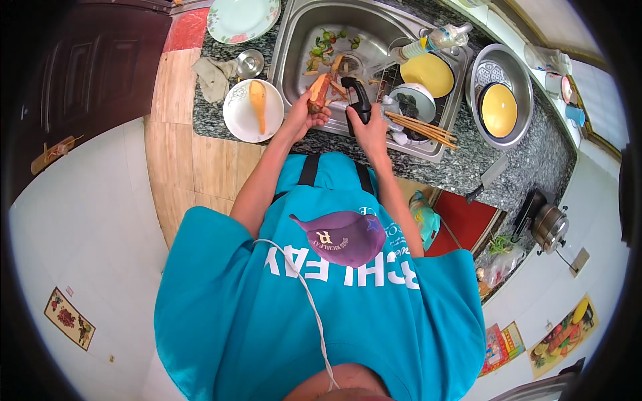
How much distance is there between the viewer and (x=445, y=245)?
1368mm

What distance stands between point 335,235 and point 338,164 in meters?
0.229

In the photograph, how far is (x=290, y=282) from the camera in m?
0.221

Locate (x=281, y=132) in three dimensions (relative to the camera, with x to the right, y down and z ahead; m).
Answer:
(-0.086, -0.136, 0.414)

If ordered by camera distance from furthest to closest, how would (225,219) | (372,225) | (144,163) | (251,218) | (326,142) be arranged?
(144,163)
(326,142)
(251,218)
(225,219)
(372,225)

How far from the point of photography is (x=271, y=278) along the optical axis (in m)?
0.219

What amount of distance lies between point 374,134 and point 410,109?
0.752 ft

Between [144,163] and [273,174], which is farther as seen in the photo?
[144,163]

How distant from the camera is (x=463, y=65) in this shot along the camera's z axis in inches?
16.33

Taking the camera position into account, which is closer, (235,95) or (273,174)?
(273,174)

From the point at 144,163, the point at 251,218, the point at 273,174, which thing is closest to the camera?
the point at 251,218

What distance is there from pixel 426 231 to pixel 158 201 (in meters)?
2.287

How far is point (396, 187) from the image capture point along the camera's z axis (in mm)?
405

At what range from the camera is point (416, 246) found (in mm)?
375

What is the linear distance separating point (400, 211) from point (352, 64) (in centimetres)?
53.7

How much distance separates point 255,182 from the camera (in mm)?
398

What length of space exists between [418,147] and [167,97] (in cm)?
160.2

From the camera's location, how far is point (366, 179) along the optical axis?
481 mm

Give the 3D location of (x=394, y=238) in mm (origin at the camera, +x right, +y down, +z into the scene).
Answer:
(116, 67, 312)

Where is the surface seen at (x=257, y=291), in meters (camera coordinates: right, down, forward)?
(-0.072, 0.106, 0.204)

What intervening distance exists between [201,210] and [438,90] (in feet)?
2.337

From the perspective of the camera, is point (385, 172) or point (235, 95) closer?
point (385, 172)

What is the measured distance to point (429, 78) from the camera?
0.504 m
